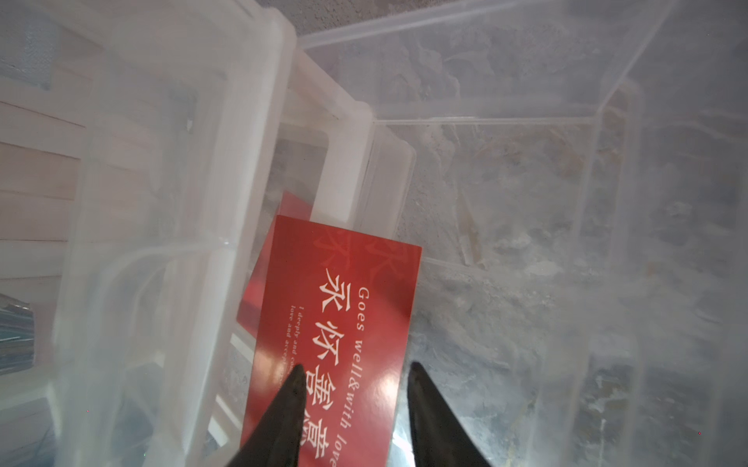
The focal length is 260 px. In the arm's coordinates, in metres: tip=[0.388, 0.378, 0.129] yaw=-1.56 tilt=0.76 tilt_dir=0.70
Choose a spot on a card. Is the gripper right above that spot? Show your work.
Card: at (339, 315)
Spot straight below the gripper: (397, 351)
Error right in the image ≈ -0.033 m
Error up in the image ≈ 0.012 m
Image right, in the arm's axes = (cos(yaw), sin(yaw)) = (cos(-1.56), sin(-1.56)) = (0.011, -1.000)
Image up, in the arm's axes = (-sin(yaw), cos(yaw)) = (1.000, 0.011)
Move = error right · image right + error up · image up = -0.033 · (0.011, -1.000) + 0.012 · (1.000, 0.011) = (0.012, 0.033) m
New position = tip + move = (0.388, 0.378) + (0.012, 0.033) = (0.400, 0.411) m
Distance to move = √(0.012² + 0.033²) = 0.035 m
Lined up (within 0.02 m)? 0.035 ≥ 0.02, so no
